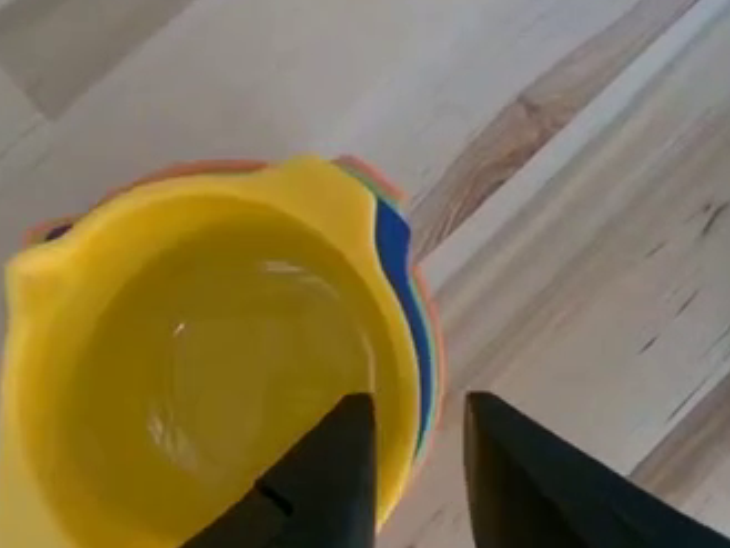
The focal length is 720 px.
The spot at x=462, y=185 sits 20.5cm from the camera.
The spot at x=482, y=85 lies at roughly 20.7cm from the camera.
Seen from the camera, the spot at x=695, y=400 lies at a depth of 21.3cm.
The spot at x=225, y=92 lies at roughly 19.7cm from the camera.
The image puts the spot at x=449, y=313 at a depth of 20.3cm.
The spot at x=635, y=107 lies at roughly 21.3cm from the camera.
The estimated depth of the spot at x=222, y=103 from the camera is 19.6cm.
